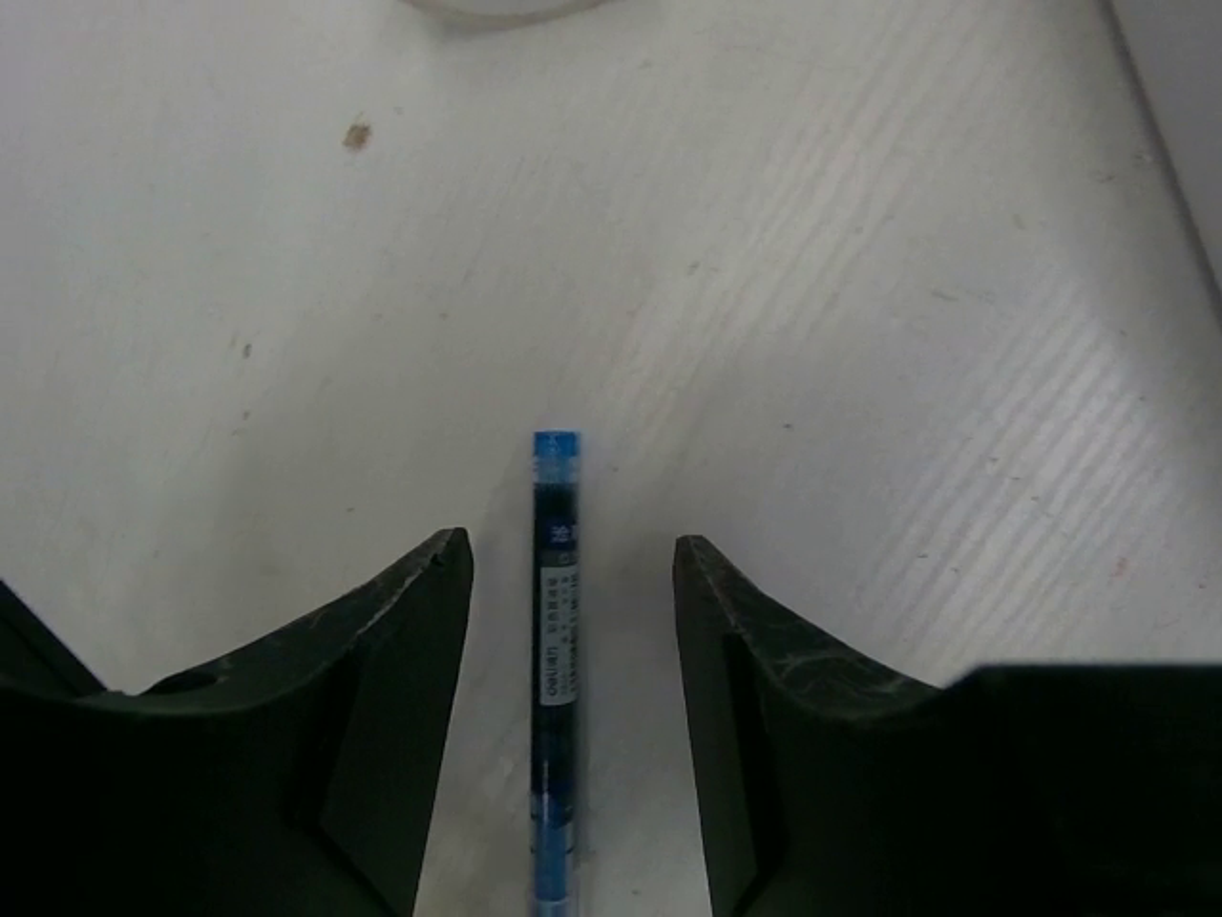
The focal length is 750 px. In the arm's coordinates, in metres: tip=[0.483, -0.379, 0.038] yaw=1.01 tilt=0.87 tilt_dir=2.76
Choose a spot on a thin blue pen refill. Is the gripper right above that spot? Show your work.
Thin blue pen refill: at (556, 633)
Going straight down, the gripper lands at: (579, 544)
Gap right in the image ≈ -0.004 m
Gap up in the image ≈ -0.019 m
Image right, in the arm's axes = (cos(yaw), sin(yaw)) = (cos(1.01), sin(1.01)) = (0.532, 0.847)
Image up, in the arm's axes = (-sin(yaw), cos(yaw)) = (-0.847, 0.532)
Move = gap right × image right + gap up × image up = -0.004 × (0.532, 0.847) + (-0.019) × (-0.847, 0.532) = (0.014, -0.013) m
Goal = tip + move = (0.483, -0.379) + (0.014, -0.013) = (0.497, -0.392) m
Length of the move = √(0.014² + (-0.013)²) = 0.019 m
Lined up (within 0.02 m)? 0.019 < 0.02, so yes
